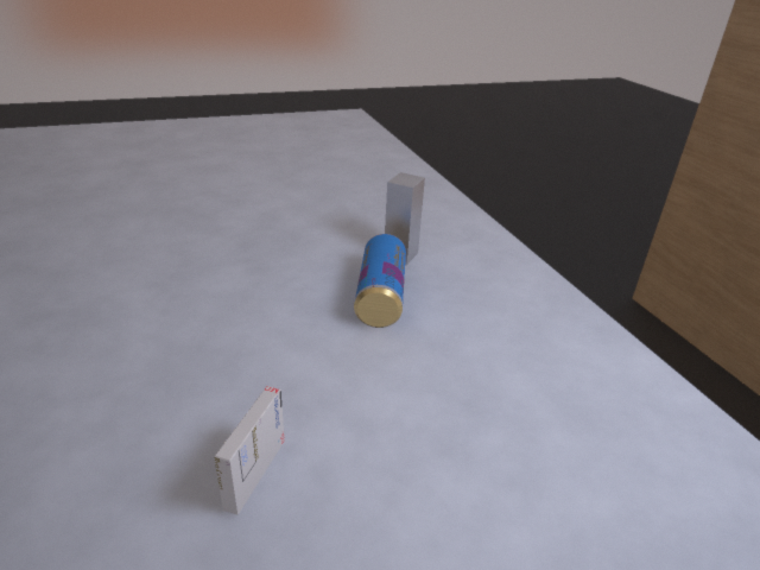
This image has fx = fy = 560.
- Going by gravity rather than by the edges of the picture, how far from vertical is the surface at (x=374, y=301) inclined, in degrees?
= 0
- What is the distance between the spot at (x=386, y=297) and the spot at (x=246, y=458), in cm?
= 24.1
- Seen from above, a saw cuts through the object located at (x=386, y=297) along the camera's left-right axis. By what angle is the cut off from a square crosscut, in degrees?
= 2
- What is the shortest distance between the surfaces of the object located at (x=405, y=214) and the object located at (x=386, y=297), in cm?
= 1.2
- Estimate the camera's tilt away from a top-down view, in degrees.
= 58
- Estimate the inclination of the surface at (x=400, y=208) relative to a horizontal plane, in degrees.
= 90
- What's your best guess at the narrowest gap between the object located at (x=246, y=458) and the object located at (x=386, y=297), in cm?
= 17.4
